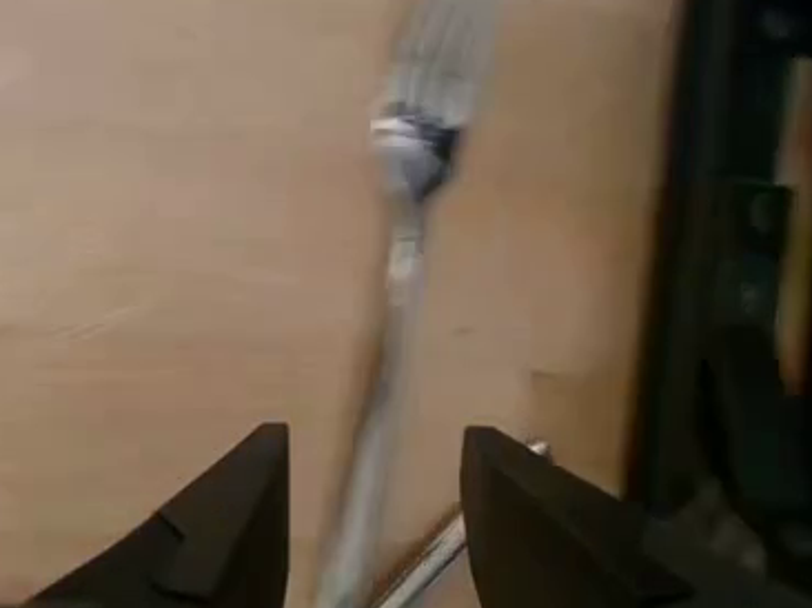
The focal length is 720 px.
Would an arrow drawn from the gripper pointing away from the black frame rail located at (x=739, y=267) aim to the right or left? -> left
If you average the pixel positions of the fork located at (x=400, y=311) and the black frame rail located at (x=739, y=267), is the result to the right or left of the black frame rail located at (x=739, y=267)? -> left
